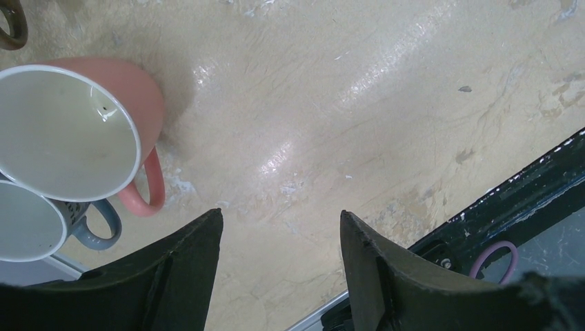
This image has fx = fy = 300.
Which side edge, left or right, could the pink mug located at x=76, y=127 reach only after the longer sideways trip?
Right.
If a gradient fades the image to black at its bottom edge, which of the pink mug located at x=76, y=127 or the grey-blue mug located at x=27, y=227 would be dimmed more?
The grey-blue mug.
